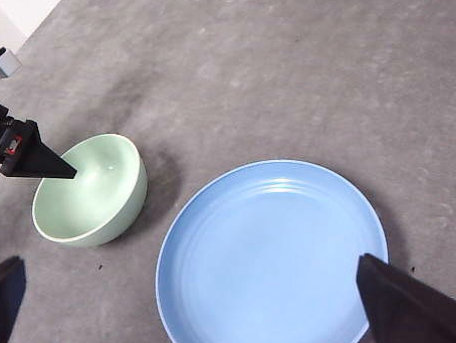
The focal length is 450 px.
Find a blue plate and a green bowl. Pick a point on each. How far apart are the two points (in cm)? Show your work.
Blue plate: pixel (257, 297), depth ≈ 38.5 cm
Green bowl: pixel (83, 211), depth ≈ 53.8 cm
Gap in the image plane ≈ 19.2 cm
Depth gap = 53.8 − 38.5 = 15.3 cm
Straight-line distance = √(gap in the image plane² + depth gap²) = √(19.2² + 15.3²) = 24.6 cm
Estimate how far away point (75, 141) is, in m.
0.63
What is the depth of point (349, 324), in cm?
33.8
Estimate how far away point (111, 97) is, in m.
0.66
